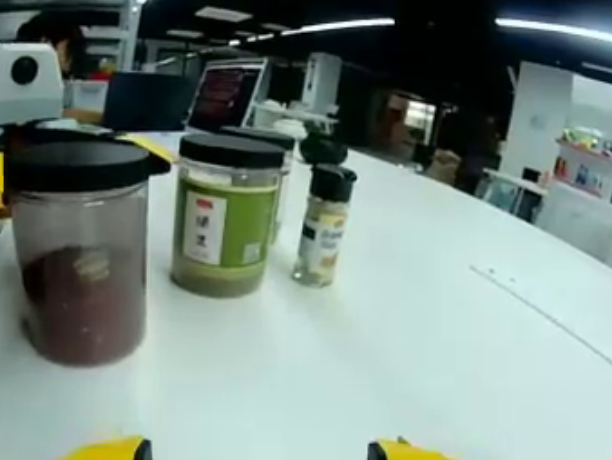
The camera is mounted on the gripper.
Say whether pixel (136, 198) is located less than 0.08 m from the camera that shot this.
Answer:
Nope.
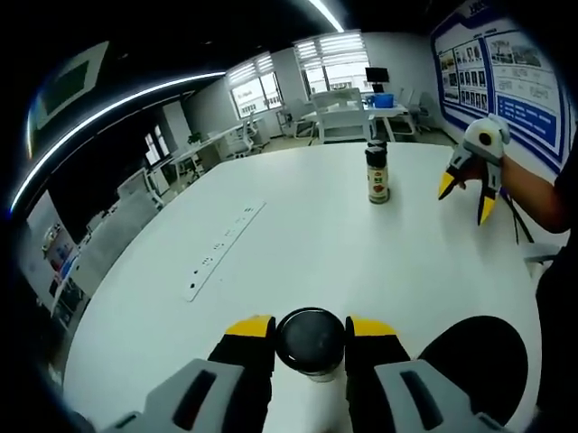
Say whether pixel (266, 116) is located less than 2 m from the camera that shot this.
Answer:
Nope.
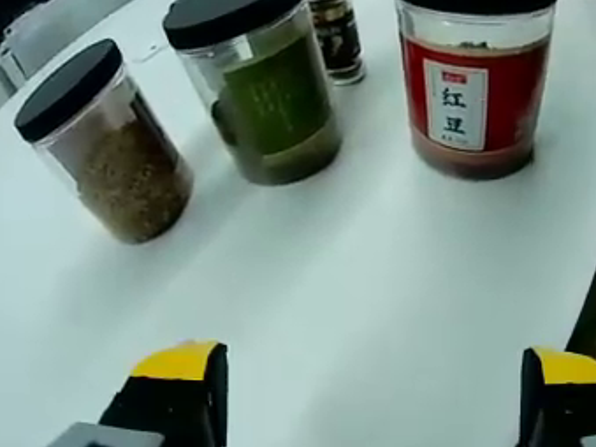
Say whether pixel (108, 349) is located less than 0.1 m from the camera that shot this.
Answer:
Nope.
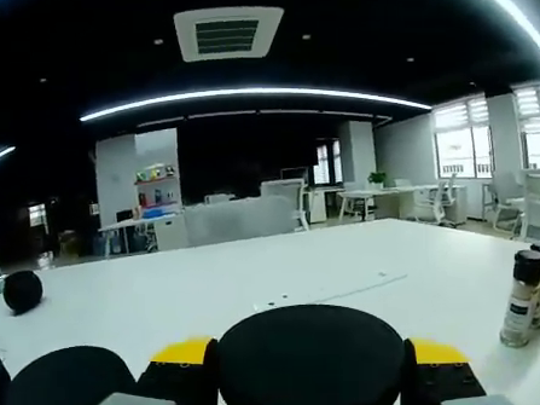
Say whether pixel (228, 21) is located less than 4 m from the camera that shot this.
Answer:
Yep.
